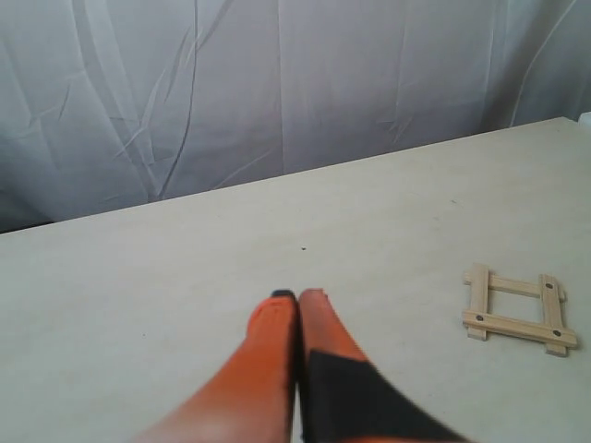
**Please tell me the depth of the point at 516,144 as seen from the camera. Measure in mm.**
884

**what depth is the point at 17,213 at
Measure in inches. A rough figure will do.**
32

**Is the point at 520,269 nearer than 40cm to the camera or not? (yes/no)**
No.

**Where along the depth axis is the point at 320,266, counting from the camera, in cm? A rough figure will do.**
58

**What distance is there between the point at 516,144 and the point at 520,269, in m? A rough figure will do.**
0.39

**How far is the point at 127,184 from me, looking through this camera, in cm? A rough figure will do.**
82

